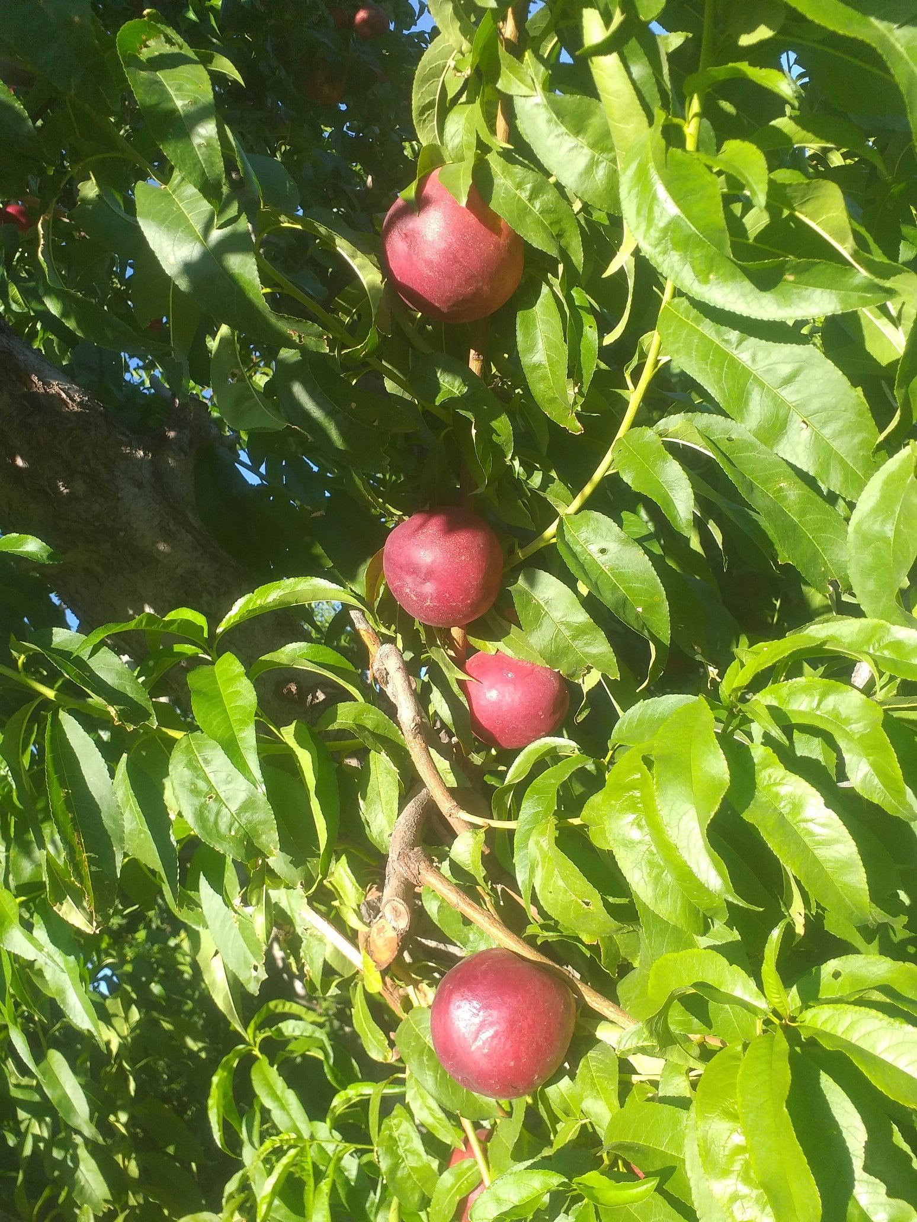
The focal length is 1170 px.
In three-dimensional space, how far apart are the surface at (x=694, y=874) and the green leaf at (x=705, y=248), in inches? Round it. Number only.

9

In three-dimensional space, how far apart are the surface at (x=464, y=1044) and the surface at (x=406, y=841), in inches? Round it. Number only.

4

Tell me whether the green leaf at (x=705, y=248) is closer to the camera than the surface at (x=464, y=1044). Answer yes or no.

yes

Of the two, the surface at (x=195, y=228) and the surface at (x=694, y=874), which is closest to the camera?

surface at (x=694, y=874)

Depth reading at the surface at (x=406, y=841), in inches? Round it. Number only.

25

